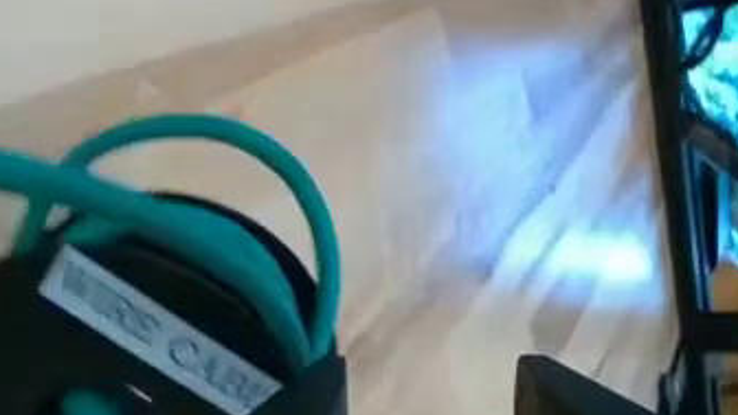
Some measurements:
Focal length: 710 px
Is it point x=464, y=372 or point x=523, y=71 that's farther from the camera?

point x=523, y=71

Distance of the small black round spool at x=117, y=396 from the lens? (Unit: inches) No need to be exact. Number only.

4

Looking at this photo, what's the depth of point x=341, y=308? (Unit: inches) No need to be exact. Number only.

10

